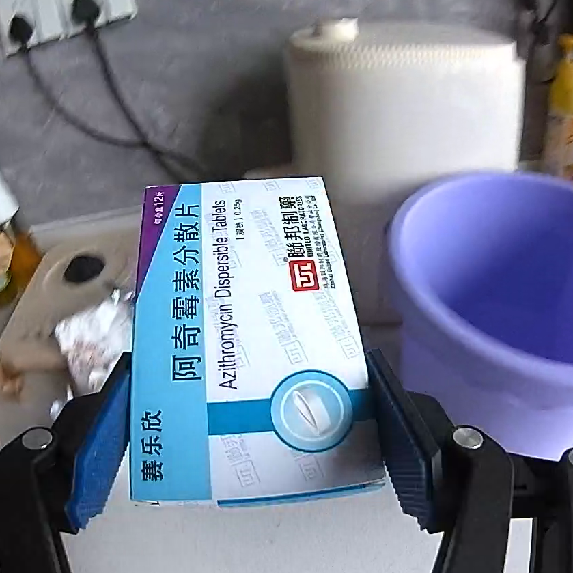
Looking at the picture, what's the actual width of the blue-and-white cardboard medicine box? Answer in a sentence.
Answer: I'd put it at 6.2 centimeters.
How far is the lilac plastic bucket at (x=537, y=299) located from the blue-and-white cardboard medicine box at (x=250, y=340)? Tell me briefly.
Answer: Somewhere around 30.1 centimeters.
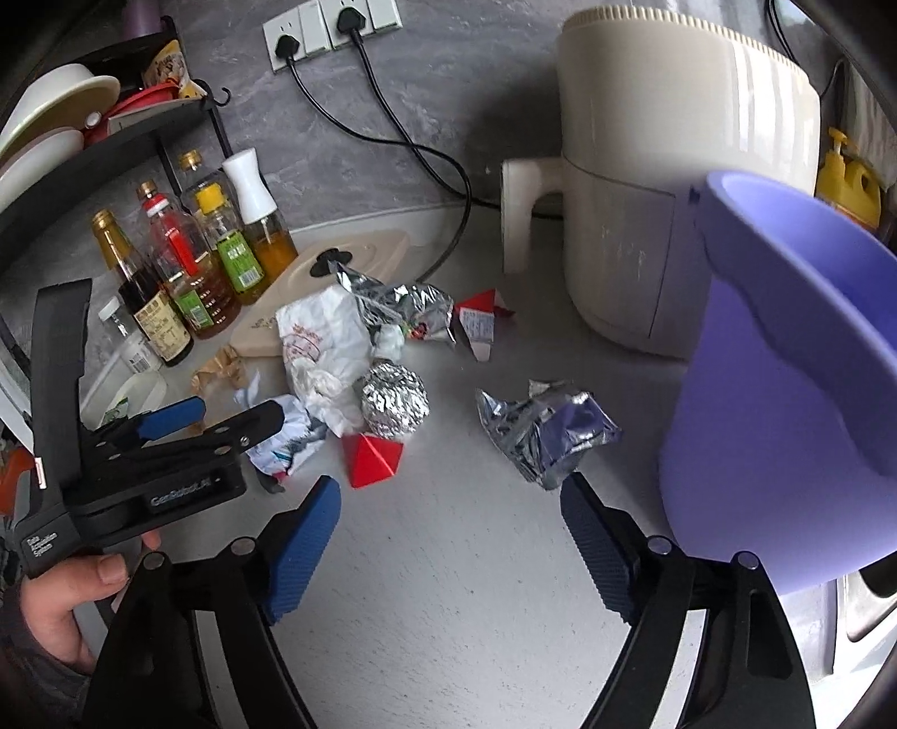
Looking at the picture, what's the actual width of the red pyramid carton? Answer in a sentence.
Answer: I'd put it at 3.8 centimeters.
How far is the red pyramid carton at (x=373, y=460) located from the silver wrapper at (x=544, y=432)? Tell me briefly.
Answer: Somewhere around 10.2 centimeters.
